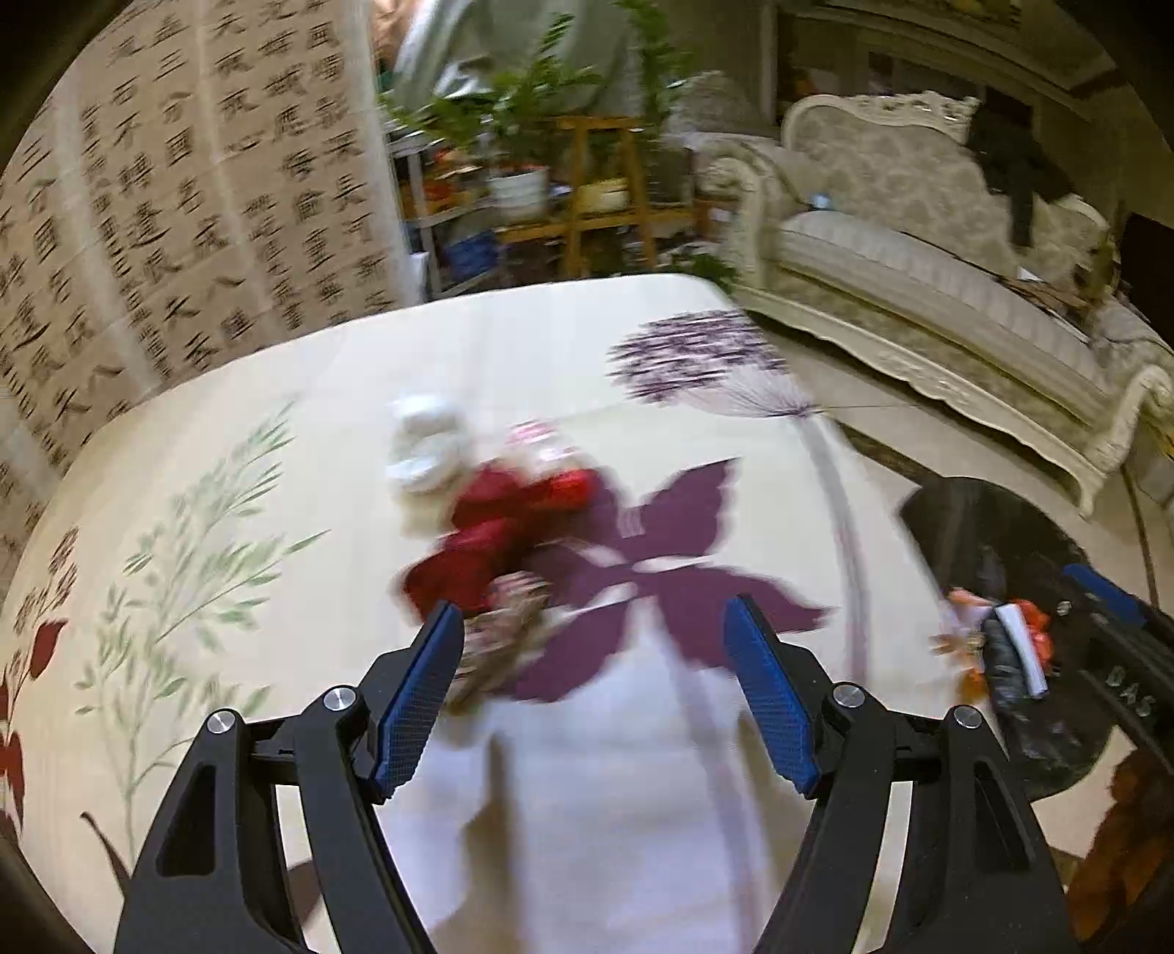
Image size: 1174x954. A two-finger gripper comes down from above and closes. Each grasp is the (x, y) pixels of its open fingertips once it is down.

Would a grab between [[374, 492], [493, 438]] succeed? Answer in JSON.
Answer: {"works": true}

